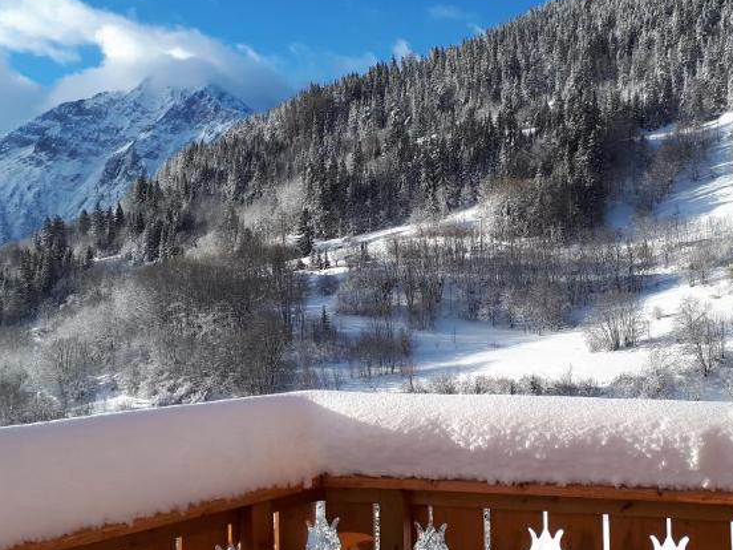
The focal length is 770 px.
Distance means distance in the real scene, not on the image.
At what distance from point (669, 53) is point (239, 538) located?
202ft

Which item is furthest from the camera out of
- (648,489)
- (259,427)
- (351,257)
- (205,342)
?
(351,257)

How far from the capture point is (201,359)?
3673cm

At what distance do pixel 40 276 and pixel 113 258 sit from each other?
4898mm

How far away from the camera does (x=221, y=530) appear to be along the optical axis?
201 cm

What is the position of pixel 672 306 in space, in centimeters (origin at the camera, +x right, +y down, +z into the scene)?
(1377, 139, 3308)

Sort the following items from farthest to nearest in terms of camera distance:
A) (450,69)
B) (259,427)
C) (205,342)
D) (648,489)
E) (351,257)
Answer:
(450,69), (351,257), (205,342), (259,427), (648,489)

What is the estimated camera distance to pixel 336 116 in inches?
2501

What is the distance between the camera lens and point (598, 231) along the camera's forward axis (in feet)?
147

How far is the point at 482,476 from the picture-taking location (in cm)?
186

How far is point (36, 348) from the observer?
39300mm

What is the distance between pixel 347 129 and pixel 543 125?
645 inches

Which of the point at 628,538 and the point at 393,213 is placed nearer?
the point at 628,538

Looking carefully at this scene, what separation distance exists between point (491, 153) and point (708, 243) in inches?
742

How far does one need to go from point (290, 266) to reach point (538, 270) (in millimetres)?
14509

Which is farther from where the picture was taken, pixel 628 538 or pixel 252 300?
pixel 252 300

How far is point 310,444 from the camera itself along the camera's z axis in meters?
2.05

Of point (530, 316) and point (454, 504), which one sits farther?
point (530, 316)

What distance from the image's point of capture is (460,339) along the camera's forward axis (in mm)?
36794

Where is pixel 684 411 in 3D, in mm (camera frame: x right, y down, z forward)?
(732, 313, 1684)

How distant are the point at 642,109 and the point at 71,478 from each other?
56905mm

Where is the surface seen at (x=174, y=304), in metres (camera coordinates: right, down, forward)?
(-9.38, 1.53, 39.86)

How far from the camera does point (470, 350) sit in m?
35.0
